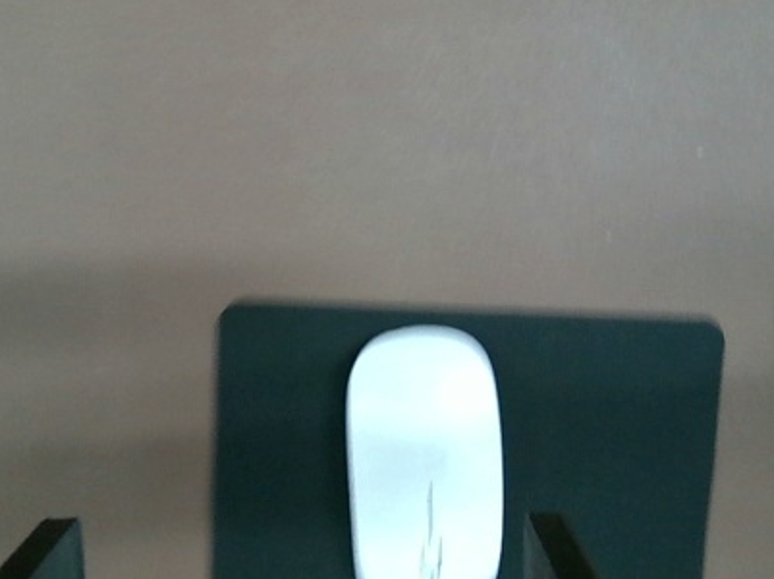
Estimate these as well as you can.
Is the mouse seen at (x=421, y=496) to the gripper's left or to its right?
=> Right
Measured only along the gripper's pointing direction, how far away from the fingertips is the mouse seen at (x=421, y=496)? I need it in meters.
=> 0.120 meters
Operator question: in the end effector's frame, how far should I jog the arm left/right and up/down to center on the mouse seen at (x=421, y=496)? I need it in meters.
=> Right 0.036 meters, then down 0.045 meters
